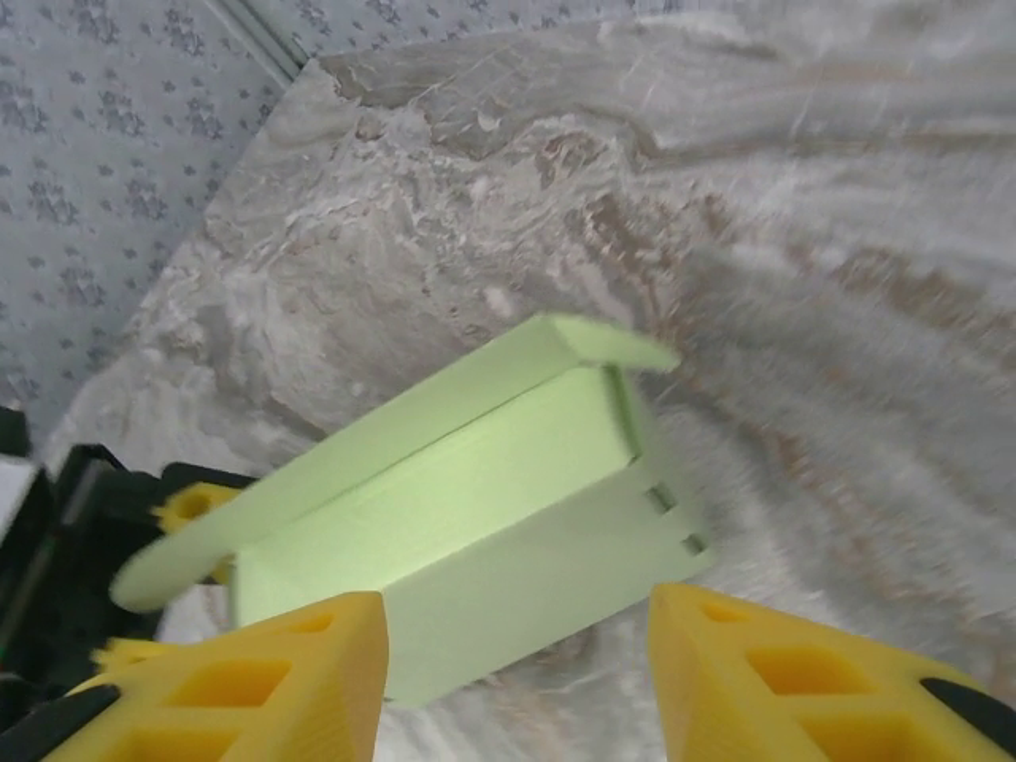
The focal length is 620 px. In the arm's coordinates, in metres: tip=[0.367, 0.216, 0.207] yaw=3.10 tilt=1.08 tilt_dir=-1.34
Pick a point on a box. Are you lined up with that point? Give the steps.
Box: pixel (508, 540)
Spot straight below the gripper: (747, 709)
Offset right in the picture ≈ -0.038 m
Offset up in the picture ≈ 0.038 m
Picture right, in the arm's axes = (cos(yaw), sin(yaw)) = (cos(3.10), sin(3.10)) = (-0.999, 0.042)
Picture up, in the arm's axes = (-sin(yaw), cos(yaw)) = (-0.042, -0.999)
Move = offset right × picture right + offset up × picture up = -0.038 × (-0.999, 0.042) + 0.038 × (-0.042, -0.999) = (0.036, -0.040) m
Goal = tip + move = (0.367, 0.216) + (0.036, -0.040) = (0.403, 0.176) m
Distance to move = √(0.036² + (-0.040)²) = 0.054 m
Lined up (within 0.02 m)? 0.054 ≥ 0.02, so no
